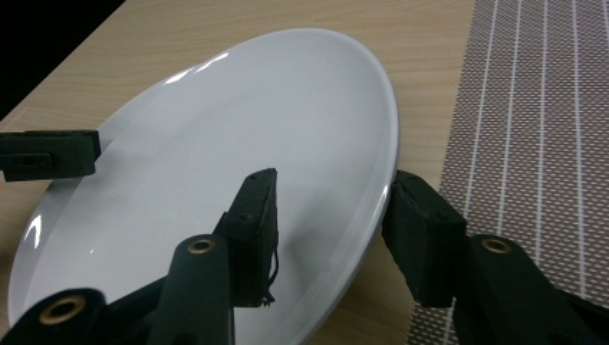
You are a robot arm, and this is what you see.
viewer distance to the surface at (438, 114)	7 in
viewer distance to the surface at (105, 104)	12 in
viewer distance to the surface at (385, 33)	9 in
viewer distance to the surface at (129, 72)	13 in
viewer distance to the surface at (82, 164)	7 in
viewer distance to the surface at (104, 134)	8 in
